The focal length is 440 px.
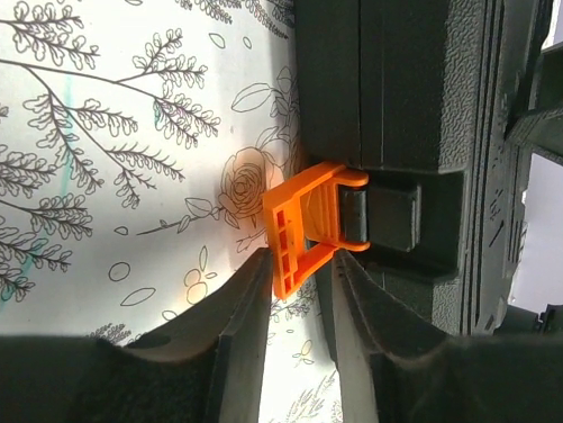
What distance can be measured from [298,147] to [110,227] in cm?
8.4

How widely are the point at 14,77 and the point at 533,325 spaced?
1.691ft

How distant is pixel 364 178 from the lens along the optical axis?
156 millimetres

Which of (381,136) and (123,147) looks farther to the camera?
(381,136)

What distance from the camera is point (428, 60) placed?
124mm

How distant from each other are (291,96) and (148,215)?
7.3 cm

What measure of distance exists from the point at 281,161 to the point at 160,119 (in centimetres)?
5.8

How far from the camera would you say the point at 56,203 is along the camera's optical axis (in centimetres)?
10.8

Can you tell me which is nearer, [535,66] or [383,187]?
[383,187]

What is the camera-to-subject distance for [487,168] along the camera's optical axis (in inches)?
6.55

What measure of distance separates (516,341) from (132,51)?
11.2 centimetres

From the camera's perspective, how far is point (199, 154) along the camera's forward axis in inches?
5.49

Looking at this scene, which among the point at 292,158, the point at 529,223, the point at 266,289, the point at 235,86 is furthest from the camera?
the point at 529,223

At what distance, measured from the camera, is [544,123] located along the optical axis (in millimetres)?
188

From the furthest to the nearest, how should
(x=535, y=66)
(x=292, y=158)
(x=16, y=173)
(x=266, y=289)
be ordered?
1. (x=535, y=66)
2. (x=292, y=158)
3. (x=266, y=289)
4. (x=16, y=173)

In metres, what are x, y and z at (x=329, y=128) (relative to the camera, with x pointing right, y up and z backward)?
(0.018, 0.030, -0.157)

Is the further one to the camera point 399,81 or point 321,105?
point 321,105

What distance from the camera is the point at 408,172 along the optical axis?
15.3 cm

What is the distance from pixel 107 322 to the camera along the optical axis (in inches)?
4.96

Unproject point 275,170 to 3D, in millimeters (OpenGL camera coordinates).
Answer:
(-2, 16, -170)

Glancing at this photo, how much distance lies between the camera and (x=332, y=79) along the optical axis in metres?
0.150

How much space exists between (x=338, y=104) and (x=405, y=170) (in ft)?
0.108

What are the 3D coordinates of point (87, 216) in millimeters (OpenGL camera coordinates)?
(-50, -1, -115)
